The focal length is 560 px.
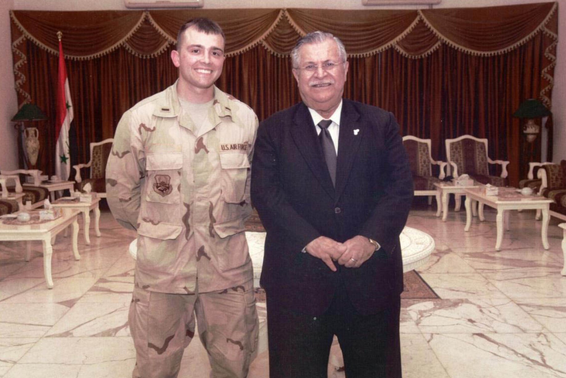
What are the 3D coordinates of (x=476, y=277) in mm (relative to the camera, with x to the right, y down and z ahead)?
(1499, 687, 4329)

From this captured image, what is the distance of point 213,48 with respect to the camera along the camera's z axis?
1853 millimetres

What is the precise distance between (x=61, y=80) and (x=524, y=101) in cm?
625

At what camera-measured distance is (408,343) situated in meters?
3.01

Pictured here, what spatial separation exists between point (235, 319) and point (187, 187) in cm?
49

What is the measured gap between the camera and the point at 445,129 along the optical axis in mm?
8060

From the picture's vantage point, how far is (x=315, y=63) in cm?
167

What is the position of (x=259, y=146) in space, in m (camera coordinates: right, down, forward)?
(-0.07, -0.13, 1.76)

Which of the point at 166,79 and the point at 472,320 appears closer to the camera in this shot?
the point at 472,320

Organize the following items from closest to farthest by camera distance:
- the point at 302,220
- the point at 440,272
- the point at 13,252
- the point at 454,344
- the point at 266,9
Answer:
1. the point at 302,220
2. the point at 454,344
3. the point at 440,272
4. the point at 13,252
5. the point at 266,9

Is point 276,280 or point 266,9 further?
point 266,9

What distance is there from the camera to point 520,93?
7.88m

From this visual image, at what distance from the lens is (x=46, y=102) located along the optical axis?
7.87m

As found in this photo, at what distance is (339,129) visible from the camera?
5.72ft

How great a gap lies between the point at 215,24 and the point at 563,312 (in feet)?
9.45

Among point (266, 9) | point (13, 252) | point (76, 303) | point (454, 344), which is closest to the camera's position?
point (454, 344)

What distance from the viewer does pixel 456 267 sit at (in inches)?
182

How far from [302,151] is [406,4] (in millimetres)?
6914

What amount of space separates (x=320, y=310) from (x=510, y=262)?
3.60 m

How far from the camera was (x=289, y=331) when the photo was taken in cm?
172

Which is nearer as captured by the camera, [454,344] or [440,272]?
[454,344]

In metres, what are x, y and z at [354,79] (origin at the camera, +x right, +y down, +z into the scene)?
(1.03, -1.57, 8.00)

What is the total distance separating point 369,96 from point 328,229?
21.7 feet
